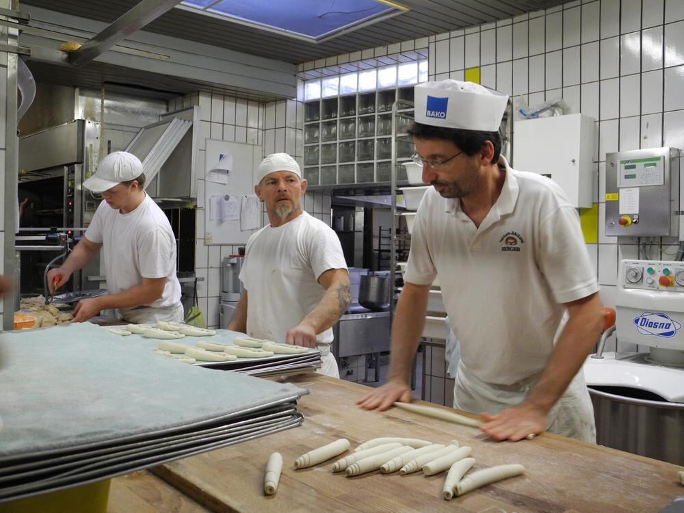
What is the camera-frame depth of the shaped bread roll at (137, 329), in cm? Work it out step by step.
Edges: (126, 325), (151, 327)
Actual size parallel to the image plane ≈ 11.6 cm
Size in the image = √((151 - 126)² + (327 - 325)²) = 25 px
Focal length ≈ 630 px
Depth = focal length · actual size / size in the image = 630 · 11.6 / 25 = 292.3 cm
